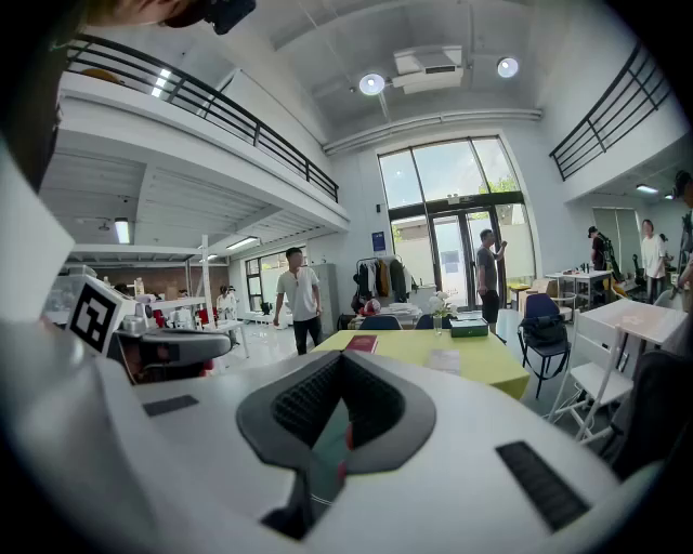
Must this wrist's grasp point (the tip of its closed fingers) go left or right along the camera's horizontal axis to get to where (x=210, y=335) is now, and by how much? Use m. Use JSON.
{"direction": "left", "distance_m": 0.149}

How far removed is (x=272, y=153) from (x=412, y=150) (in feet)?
11.630

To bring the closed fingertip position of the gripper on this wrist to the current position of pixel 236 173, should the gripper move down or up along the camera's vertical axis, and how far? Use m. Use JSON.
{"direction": "up", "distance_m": 1.125}

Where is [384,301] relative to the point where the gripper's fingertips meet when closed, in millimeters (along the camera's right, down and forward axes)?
(857, 604, 3378)

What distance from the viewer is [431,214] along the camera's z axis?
3560 millimetres

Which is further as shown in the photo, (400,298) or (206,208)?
(400,298)

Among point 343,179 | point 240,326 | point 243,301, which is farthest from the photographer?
point 243,301

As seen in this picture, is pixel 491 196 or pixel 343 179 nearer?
pixel 491 196

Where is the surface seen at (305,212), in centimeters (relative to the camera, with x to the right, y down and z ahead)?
(-69.0, -101.2, 268.7)

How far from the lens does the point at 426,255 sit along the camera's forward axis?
3669mm

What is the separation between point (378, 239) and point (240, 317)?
5819 millimetres

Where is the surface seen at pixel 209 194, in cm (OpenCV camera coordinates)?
(-204.0, -115.5, 189.2)

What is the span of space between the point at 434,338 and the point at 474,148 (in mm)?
4925

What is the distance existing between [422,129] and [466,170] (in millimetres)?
1533

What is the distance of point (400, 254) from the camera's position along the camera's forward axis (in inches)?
154.24

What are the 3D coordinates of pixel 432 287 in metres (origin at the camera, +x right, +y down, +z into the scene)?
(1.816, 0.336, 3.190)

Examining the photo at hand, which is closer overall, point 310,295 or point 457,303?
point 310,295

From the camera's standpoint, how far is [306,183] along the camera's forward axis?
96.60 inches

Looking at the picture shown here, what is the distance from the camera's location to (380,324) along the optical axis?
1.330m

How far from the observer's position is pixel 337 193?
4.223m

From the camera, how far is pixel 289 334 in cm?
411.1

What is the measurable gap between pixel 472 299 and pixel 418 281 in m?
1.357

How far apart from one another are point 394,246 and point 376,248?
0.515 metres

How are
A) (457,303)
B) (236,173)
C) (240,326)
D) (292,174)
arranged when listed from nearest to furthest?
(236,173), (292,174), (240,326), (457,303)

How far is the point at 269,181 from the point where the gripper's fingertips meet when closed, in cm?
235.7

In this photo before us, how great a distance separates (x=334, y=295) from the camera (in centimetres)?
405.0

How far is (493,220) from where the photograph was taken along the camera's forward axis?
2.956 metres
